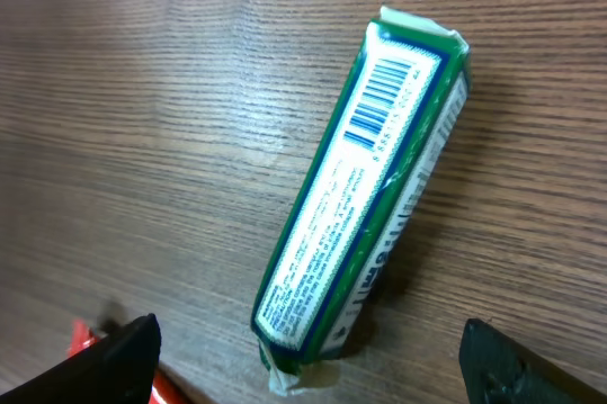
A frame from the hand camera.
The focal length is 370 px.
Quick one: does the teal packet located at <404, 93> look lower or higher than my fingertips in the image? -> In the image, the teal packet located at <404, 93> appears higher than the fingertips.
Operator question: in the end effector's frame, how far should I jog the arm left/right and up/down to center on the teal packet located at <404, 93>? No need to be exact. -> It's 2 cm to the right and 6 cm up.
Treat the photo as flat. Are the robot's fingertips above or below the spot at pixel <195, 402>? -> The robot's fingertips appear above the spot at pixel <195, 402> in the photo.
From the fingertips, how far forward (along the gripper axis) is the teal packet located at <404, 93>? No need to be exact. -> 2 cm from the fingertips.
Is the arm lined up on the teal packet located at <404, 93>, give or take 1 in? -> no
